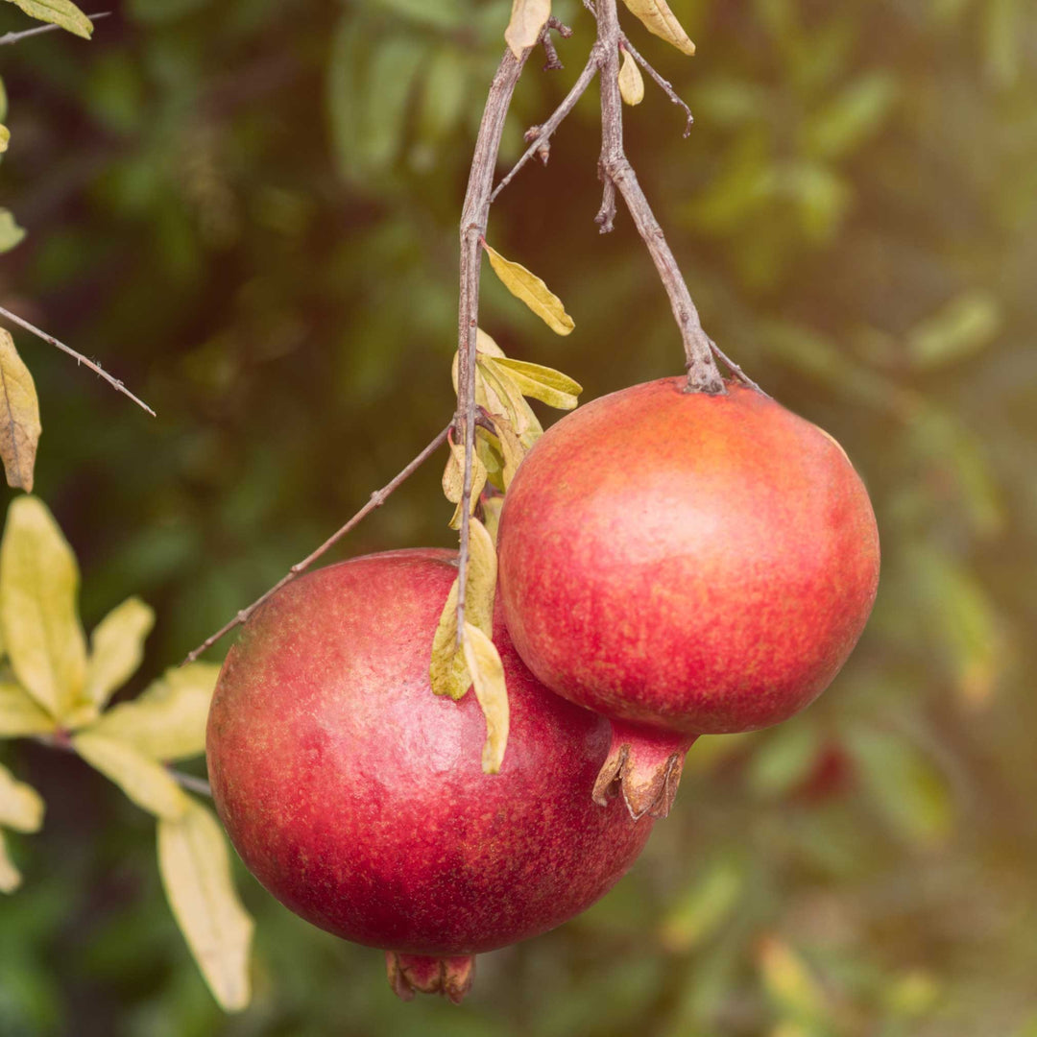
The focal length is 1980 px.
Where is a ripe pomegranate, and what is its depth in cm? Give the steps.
Position in the image: (405, 777)
Edge pixels: (247, 624), (552, 926)
Apparent span = √((552 - 247)² + (926 - 624)²) = 429 px
Real span ≈ 8.1 cm
Depth = focal length × real span / apparent span = 1980 × 8.1 / 429 = 37.4 cm
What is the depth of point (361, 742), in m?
0.369
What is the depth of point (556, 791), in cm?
37.4
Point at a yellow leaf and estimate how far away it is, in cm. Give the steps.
Position in the image: (206, 903)
Edge pixels: (190, 803), (237, 1010)
Apparent span = √((237 - 190)² + (1010 - 803)²) = 212 px
Real span ≈ 4.9 cm
Depth = focal length × real span / apparent span = 1980 × 4.9 / 212 = 45.8 cm
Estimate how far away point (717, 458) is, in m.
0.345
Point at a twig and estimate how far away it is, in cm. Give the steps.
Position in the image: (325, 545)
Edge pixels: (180, 663), (450, 427)
Apparent span = √((450 - 180)² + (663 - 427)²) = 359 px
Real span ≈ 6.8 cm
Depth = focal length × real span / apparent span = 1980 × 6.8 / 359 = 37.5 cm
